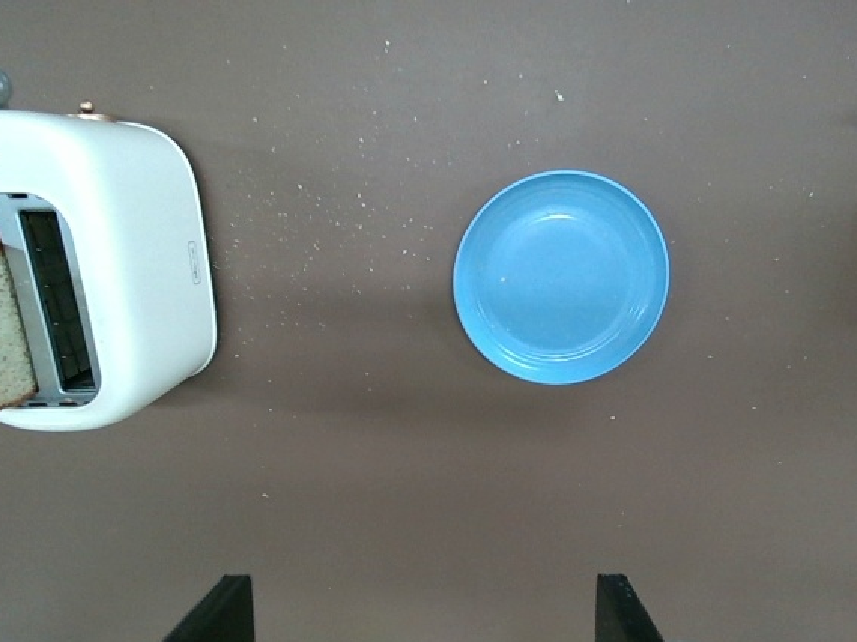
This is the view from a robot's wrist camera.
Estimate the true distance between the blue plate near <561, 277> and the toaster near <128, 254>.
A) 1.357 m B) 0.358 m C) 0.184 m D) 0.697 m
B)
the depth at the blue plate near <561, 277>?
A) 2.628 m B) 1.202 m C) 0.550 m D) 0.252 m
C)
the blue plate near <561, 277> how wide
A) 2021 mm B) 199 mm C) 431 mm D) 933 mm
B)
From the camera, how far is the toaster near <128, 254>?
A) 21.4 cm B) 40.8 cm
B)
